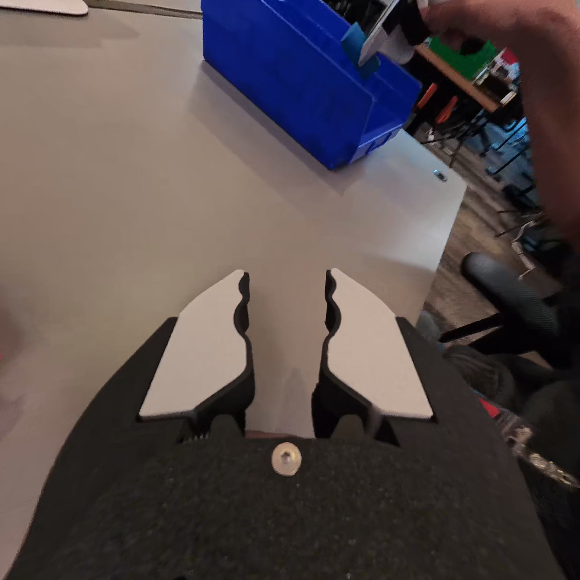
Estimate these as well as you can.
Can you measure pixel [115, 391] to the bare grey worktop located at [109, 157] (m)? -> They're about 0.25 meters apart.
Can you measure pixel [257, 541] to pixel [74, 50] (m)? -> They're about 0.45 meters apart.
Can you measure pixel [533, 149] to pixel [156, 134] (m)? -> They're about 0.44 meters apart.
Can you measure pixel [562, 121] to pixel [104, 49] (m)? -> They're about 0.53 meters apart.
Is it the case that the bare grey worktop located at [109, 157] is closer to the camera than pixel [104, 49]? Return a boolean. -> True
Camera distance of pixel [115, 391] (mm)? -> Around 66 millimeters.
